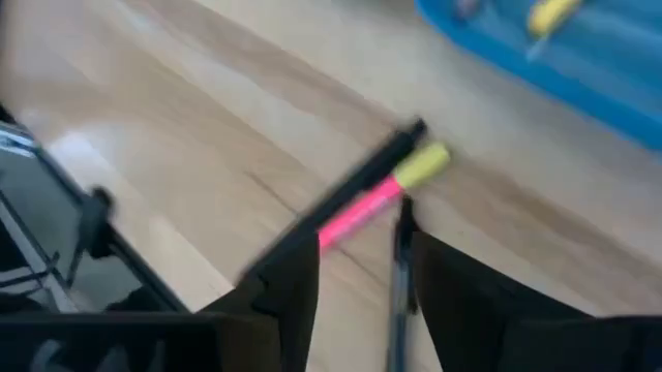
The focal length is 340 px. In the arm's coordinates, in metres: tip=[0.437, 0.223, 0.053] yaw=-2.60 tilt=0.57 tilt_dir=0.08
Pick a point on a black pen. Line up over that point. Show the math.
Black pen: pixel (398, 300)
Where the gripper would land: (412, 216)
Error right in the picture ≈ -0.005 m
Error up in the picture ≈ -0.041 m
Picture right, in the arm's axes = (cos(yaw), sin(yaw)) = (cos(-2.60), sin(-2.60)) = (-0.857, -0.516)
Picture up, in the arm's axes = (-sin(yaw), cos(yaw)) = (0.516, -0.857)
Move = error right × picture right + error up × picture up = -0.005 × (-0.857, -0.516) + (-0.041) × (0.516, -0.857) = (-0.017, 0.038) m
New position = tip + move = (0.437, 0.223) + (-0.017, 0.038) = (0.420, 0.261) m
Distance to move = √((-0.017)² + 0.038²) = 0.042 m
Lined up to begin with (within 0.02 m)? 0.042 ≥ 0.02, so no
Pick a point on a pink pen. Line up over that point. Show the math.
Pink pen: pixel (356, 207)
Where the gripper would land: (412, 216)
Error right in the picture ≈ -0.027 m
Error up in the picture ≈ 0.002 m
Picture right, in the arm's axes = (cos(yaw), sin(yaw)) = (cos(-2.60), sin(-2.60)) = (-0.857, -0.516)
Picture up, in the arm's axes = (-sin(yaw), cos(yaw)) = (0.516, -0.857)
Move = error right × picture right + error up × picture up = -0.027 × (-0.857, -0.516) + 0.002 × (0.516, -0.857) = (0.024, 0.012) m
New position = tip + move = (0.437, 0.223) + (0.024, 0.012) = (0.461, 0.235) m
Distance to move = √(0.024² + 0.012²) = 0.027 m
Lined up to begin with (within 0.02 m)? 0.027 ≥ 0.02, so no
